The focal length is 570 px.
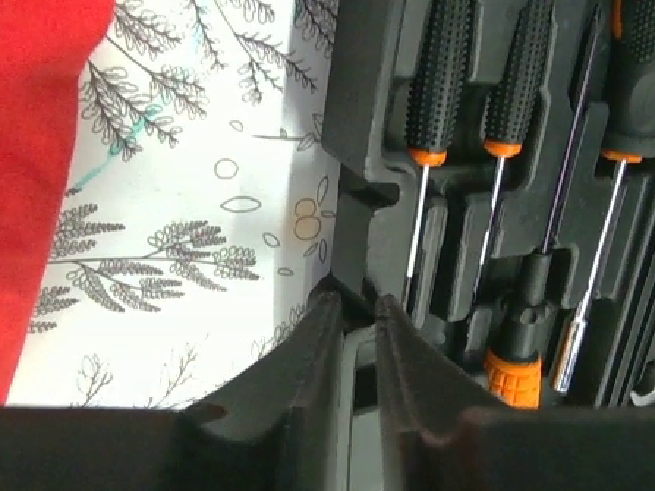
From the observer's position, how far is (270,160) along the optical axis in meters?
0.158

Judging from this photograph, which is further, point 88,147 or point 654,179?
point 654,179

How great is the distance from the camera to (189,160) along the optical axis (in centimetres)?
14.7

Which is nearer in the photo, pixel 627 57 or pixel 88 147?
pixel 88 147

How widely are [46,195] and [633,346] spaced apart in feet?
0.755

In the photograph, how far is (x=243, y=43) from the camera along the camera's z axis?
5.61 inches

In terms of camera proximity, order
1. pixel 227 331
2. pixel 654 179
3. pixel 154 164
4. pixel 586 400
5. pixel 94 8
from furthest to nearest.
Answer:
pixel 586 400 > pixel 654 179 > pixel 227 331 > pixel 154 164 > pixel 94 8

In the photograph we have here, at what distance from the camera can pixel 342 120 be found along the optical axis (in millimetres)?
142

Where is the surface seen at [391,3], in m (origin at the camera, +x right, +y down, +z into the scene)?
(0.015, -0.054, 0.126)

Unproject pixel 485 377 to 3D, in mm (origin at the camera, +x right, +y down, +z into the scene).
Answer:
(58, 48, 207)

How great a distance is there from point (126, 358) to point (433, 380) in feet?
0.327

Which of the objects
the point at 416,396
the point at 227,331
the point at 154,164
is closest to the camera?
the point at 416,396

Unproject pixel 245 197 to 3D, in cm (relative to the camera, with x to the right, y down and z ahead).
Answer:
(-2.2, -1.3, 15.8)

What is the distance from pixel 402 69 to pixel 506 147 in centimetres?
4.7

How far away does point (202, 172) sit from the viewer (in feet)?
0.491

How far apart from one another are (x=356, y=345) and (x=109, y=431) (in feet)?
0.397

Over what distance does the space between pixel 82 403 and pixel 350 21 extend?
0.400 feet

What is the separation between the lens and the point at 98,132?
134 mm

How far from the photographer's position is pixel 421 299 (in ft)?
0.562

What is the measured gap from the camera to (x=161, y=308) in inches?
6.22

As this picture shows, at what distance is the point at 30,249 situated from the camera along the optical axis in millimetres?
122

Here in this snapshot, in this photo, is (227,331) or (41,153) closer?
(41,153)

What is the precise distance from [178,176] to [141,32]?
1.38 inches
